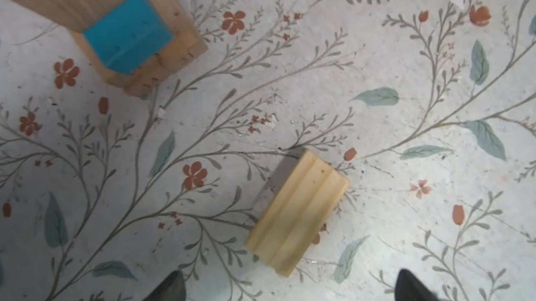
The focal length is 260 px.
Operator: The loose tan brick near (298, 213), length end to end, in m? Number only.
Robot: 0.060
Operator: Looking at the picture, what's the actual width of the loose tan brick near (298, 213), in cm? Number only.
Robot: 2.9
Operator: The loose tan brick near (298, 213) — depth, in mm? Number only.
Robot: 138
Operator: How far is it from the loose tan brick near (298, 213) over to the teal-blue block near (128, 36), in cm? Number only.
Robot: 11.0
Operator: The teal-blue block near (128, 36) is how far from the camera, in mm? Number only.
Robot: 109
